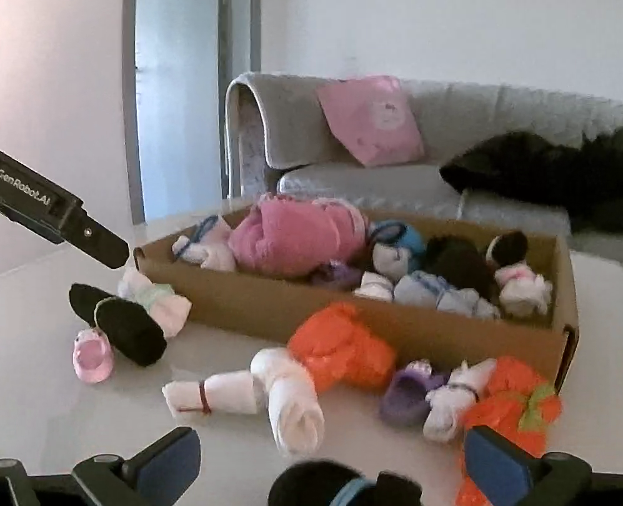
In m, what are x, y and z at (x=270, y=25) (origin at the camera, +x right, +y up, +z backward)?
(-0.210, 1.139, -2.117)

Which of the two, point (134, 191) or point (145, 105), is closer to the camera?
point (134, 191)

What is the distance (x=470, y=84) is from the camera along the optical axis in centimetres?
168.3

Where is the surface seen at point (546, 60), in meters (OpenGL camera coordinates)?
(0.893, 0.788, -1.552)

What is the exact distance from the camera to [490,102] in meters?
1.611

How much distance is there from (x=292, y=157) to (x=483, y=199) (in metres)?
0.662

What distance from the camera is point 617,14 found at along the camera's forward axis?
4.407ft

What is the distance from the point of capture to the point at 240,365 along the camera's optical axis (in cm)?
28.0

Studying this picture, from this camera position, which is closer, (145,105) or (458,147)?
(458,147)

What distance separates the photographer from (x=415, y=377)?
232mm

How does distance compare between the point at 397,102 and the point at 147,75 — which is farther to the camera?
the point at 147,75

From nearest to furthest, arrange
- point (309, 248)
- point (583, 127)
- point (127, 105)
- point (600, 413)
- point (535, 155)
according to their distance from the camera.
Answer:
point (600, 413) < point (309, 248) < point (535, 155) < point (583, 127) < point (127, 105)

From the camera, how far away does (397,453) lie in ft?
0.660

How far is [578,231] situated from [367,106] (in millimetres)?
924

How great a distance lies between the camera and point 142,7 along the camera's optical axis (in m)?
2.295

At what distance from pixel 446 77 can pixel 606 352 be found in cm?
174.5

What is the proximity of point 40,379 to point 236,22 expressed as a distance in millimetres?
2256

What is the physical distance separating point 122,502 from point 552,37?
1.961 meters

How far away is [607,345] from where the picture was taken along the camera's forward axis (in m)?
0.295

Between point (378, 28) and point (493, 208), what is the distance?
114.1 centimetres

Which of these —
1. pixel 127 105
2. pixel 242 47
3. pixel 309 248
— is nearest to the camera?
pixel 309 248

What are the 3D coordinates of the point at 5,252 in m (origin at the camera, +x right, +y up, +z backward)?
(-1.014, 0.042, -1.309)

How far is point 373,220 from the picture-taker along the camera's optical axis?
475mm
